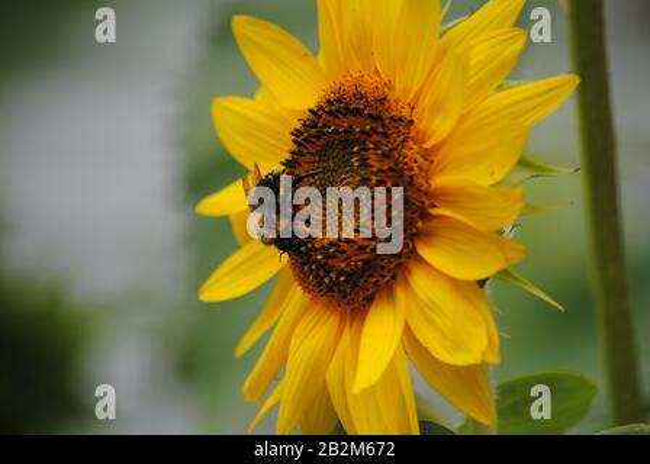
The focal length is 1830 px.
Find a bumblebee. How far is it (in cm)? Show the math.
Location: (276, 190)
Endpoints: (256, 164), (289, 253)
Size in pixels = √((289 − 256)² + (253 − 164)²) = 95 px
Physical size ≈ 2.0 cm
Depth = focal length × physical size / size in pixels = 1830 × 2.0 / 95 = 38.5 cm
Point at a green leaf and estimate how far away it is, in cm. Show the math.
Location: (560, 403)
Endpoints: (498, 412), (597, 392)
Size in pixels = √((597 − 498)² + (412 − 392)²) = 101 px
Physical size ≈ 2.2 cm
Depth = focal length × physical size / size in pixels = 1830 × 2.2 / 101 = 39.9 cm
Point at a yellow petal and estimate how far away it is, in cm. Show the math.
Location: (308, 363)
Endpoints: (285, 432), (327, 308)
Size in pixels = √((327 − 285)² + (432 − 308)²) = 131 px
Physical size ≈ 2.7 cm
Depth = focal length × physical size / size in pixels = 1830 × 2.7 / 131 = 37.7 cm
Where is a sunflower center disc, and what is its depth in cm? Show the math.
Location: (356, 160)
Endpoints: (344, 308), (364, 76)
Size in pixels = √((364 − 344)² + (308 − 76)²) = 233 px
Physical size ≈ 4.7 cm
Depth = focal length × physical size / size in pixels = 1830 × 4.7 / 233 = 36.9 cm
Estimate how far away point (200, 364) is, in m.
0.51
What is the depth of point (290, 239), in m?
0.37
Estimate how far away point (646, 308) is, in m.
0.49
